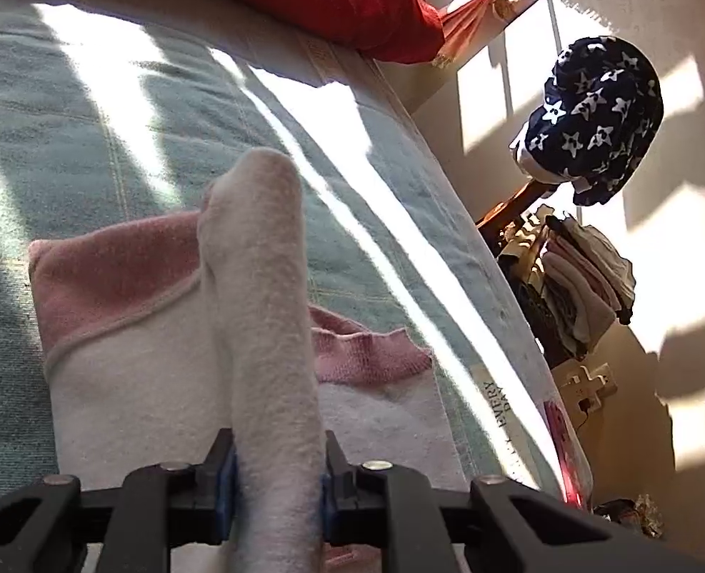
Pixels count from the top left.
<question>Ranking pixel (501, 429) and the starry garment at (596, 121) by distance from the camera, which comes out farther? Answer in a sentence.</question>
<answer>It's the starry garment at (596, 121).</answer>
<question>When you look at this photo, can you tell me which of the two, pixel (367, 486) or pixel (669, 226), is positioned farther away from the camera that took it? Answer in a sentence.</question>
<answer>Pixel (669, 226) is further away.</answer>
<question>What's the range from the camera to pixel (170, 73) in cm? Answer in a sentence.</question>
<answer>The camera is 49.2 cm from pixel (170, 73).</answer>
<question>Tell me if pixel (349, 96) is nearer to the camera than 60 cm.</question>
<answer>no</answer>
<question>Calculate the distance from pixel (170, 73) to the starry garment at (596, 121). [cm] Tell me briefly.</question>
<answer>roughly 91.9 cm</answer>
